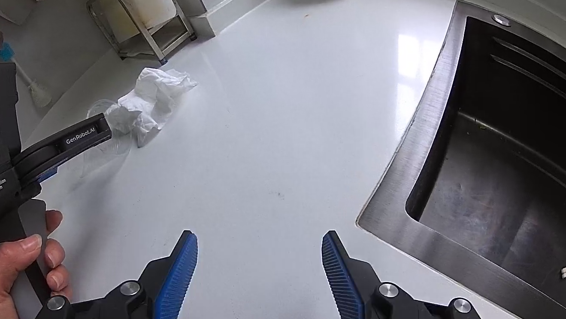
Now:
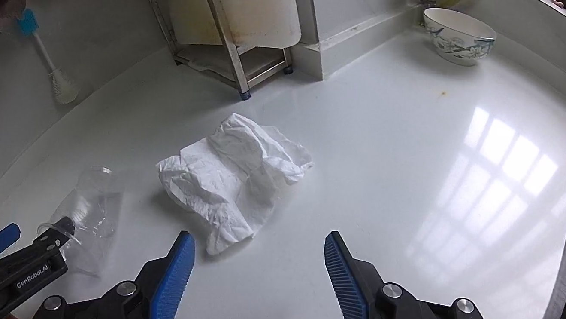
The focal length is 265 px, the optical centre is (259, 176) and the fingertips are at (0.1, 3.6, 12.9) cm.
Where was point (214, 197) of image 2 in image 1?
[135, 113]
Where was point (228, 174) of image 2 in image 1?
[146, 103]
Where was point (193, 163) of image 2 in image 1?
[124, 101]
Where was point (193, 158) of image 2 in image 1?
[124, 99]
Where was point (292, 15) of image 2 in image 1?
out of view
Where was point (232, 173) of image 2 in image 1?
[149, 103]
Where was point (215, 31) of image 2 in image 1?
[134, 25]
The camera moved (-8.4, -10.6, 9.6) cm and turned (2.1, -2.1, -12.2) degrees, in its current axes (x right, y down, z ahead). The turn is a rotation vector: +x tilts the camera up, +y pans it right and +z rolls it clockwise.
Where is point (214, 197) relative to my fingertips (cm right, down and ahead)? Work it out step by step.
Same point in image 1: (135, 113)
Lens distortion: too large to triangulate
Estimated depth: about 18.9 cm
Right of the camera = (x - centre x) * depth / focal length = (214 - 259) * 18.9 / 265 = -3.2 cm
Down from the camera = (y - centre y) * depth / focal length = (197 - 176) * 18.9 / 265 = 1.5 cm
Offset = (right, down, depth) - fingertips = (-3.2, 1.5, 18.9) - (0.1, 3.6, 12.9) = (-3.3, -2.1, 6.0) cm
Is that point where the fingertips would close? no
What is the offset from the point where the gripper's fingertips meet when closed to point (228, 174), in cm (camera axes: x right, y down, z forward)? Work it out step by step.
Same point in image 1: (146, 103)
Lens distortion: too large to triangulate
Estimated depth: about 21.0 cm
Right of the camera = (x - centre x) * depth / focal length = (228 - 259) * 21.0 / 265 = -2.5 cm
Down from the camera = (y - centre y) * depth / focal length = (174 - 176) * 21.0 / 265 = -0.2 cm
Offset = (right, down, depth) - fingertips = (-2.5, -0.2, 21.0) - (0.1, 3.6, 12.9) = (-2.6, -3.8, 8.1) cm
Is that point where the fingertips would close? no
